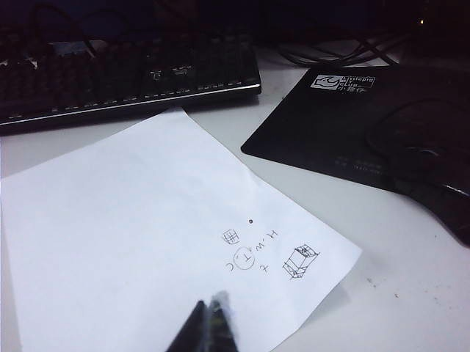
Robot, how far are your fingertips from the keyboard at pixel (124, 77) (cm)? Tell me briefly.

38.3 cm.

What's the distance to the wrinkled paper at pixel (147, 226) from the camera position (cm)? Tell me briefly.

Roughly 27.6 cm from the viewpoint.

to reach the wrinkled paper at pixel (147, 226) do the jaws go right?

no

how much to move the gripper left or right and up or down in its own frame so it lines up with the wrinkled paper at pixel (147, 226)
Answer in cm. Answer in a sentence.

Go 6.9 cm to the left and 9.9 cm down.

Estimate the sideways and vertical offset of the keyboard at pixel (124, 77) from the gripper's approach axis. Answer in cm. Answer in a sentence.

Aligning the claw with the keyboard at pixel (124, 77) in the gripper frame takes 14.1 cm to the left and 3.3 cm down.

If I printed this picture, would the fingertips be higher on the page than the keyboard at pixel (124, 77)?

No.

